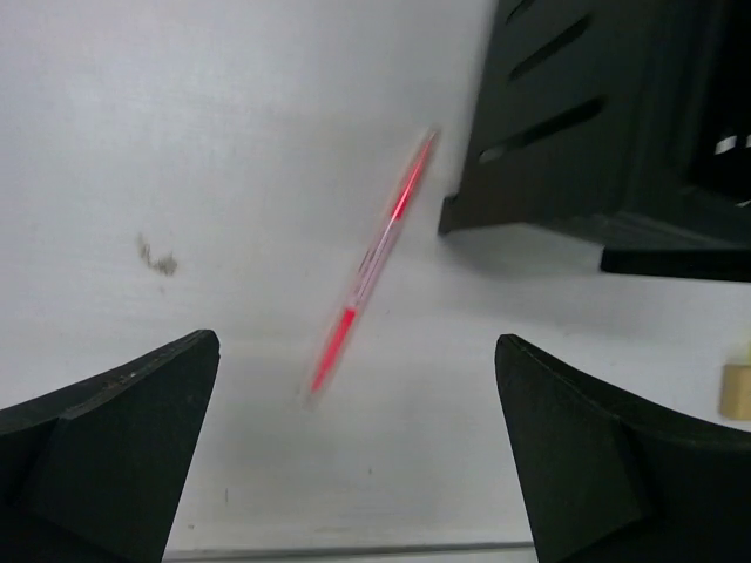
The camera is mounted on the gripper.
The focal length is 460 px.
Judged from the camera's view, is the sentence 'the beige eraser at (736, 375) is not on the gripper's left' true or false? true
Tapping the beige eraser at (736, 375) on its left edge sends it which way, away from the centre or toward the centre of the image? away from the centre
